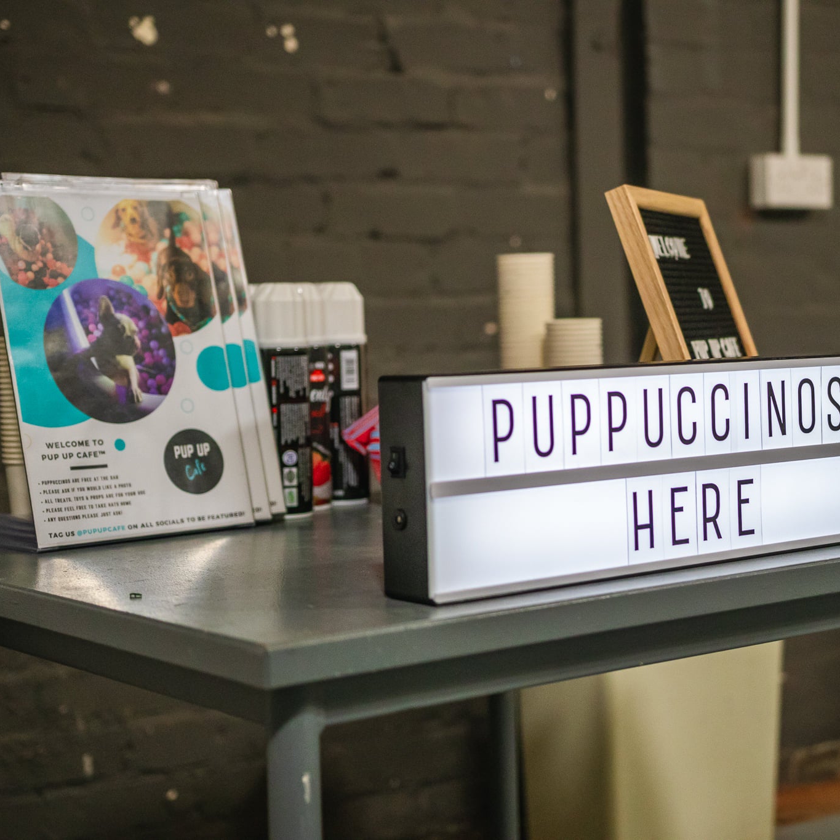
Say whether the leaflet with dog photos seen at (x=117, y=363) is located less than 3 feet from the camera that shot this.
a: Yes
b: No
b

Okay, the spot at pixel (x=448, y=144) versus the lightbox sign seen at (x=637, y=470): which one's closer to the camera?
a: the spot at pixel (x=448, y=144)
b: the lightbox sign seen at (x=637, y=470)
b

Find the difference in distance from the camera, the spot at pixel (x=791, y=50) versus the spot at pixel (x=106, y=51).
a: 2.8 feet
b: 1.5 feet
b

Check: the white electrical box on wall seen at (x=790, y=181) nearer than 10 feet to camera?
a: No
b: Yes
b

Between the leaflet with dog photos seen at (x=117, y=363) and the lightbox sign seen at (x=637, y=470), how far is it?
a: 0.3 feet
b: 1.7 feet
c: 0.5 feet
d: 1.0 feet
b

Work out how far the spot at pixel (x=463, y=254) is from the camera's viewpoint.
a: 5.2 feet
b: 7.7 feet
b

